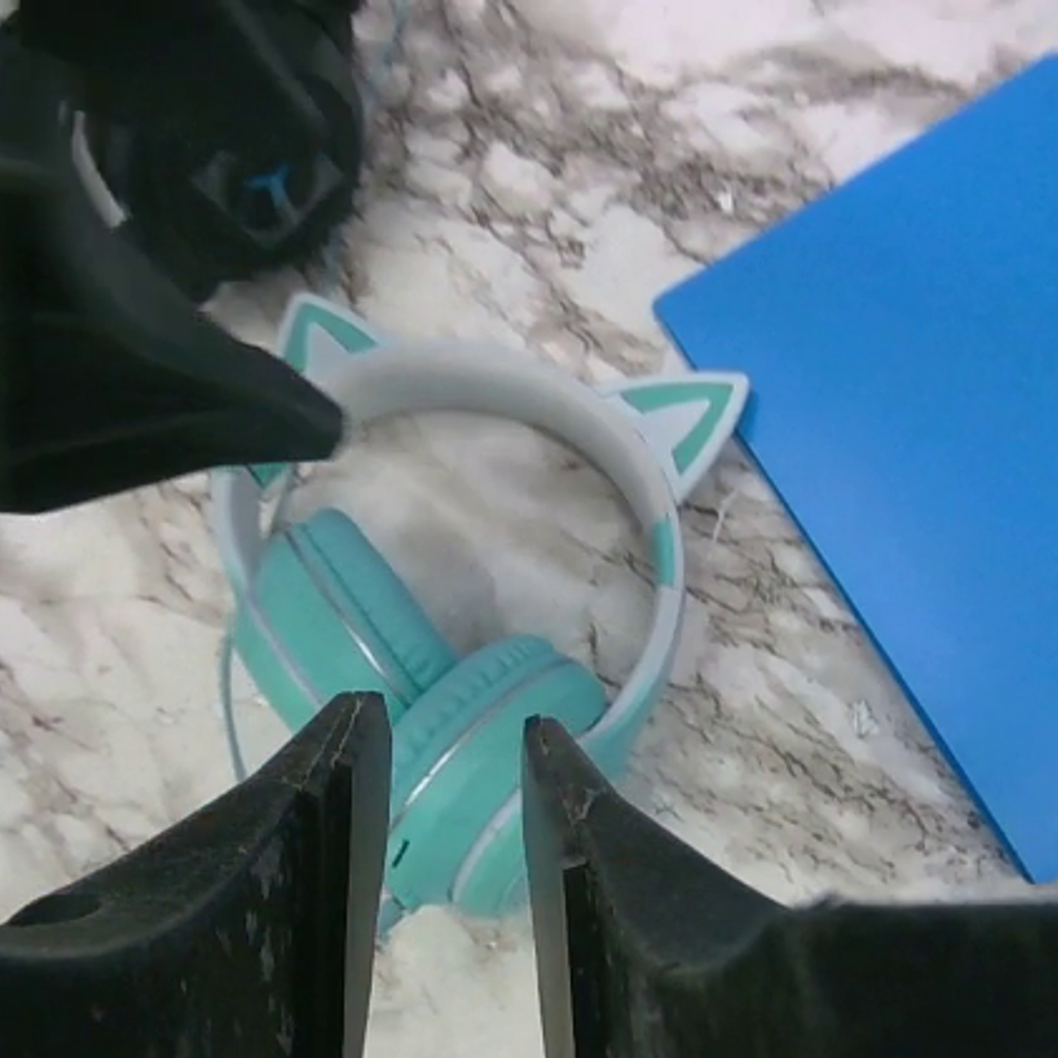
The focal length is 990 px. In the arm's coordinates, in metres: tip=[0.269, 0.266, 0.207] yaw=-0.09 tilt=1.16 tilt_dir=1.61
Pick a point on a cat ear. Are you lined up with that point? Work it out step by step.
Cat ear: pixel (687, 413)
Spot straight below the gripper: (639, 814)
Offset right in the image ≈ 0.028 m
Offset up in the image ≈ 0.128 m
Image right, in the arm's axes = (cos(yaw), sin(yaw)) = (cos(-0.09), sin(-0.09)) = (0.996, -0.090)
Image up, in the arm's axes = (-sin(yaw), cos(yaw)) = (0.090, 0.996)
Move = offset right × image right + offset up × image up = 0.028 × (0.996, -0.090) + 0.128 × (0.090, 0.996) = (0.039, 0.125) m
New position = tip + move = (0.269, 0.266) + (0.039, 0.125) = (0.308, 0.391) m
Length of the move = √(0.039² + 0.125²) = 0.131 m
Lined up (within 0.02 m)? 0.131 ≥ 0.02, so no
